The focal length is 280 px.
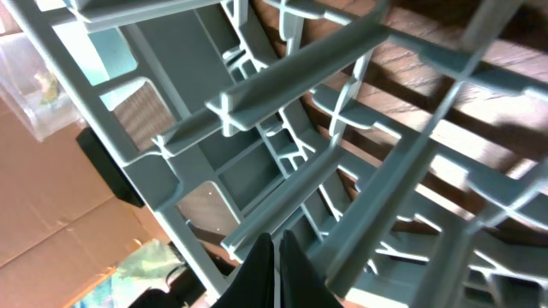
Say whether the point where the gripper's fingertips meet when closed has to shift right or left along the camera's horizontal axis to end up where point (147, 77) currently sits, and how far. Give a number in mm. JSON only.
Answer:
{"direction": "left", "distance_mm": 69}

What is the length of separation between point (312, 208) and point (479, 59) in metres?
0.14

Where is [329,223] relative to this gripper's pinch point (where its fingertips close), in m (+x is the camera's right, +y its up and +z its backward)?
(0.043, -0.017, -0.110)

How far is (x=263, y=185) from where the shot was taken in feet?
0.67

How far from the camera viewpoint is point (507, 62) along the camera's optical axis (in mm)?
95

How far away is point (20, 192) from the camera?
85.7 cm

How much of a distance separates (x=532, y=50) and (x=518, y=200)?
0.05 m

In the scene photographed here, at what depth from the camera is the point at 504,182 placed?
103 mm

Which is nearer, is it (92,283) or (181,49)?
(181,49)

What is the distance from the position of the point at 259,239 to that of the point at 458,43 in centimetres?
10.0

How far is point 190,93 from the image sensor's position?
0.540 feet

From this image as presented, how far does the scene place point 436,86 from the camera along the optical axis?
0.378 ft

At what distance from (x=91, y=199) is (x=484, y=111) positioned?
3.726 feet

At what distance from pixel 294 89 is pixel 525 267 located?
0.415 ft

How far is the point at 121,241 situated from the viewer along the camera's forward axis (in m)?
1.02

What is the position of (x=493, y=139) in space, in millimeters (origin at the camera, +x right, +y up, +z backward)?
(90, 6, -111)

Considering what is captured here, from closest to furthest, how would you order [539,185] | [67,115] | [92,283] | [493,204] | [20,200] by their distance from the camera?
[539,185] < [493,204] < [67,115] < [20,200] < [92,283]

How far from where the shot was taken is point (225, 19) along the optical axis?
17.6cm

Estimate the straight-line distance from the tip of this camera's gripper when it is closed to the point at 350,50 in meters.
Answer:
0.07

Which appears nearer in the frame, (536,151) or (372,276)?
(536,151)

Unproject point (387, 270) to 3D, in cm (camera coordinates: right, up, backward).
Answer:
(7.8, -7.9, -18.6)

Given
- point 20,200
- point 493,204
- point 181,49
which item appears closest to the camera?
point 493,204

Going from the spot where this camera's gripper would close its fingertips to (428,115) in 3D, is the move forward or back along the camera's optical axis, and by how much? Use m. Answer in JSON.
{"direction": "forward", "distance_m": 0.029}

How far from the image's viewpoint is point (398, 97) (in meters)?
0.13

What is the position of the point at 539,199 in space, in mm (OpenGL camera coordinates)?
(95, -17, -98)

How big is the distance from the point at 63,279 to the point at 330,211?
1081mm

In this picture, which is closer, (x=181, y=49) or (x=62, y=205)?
(x=181, y=49)
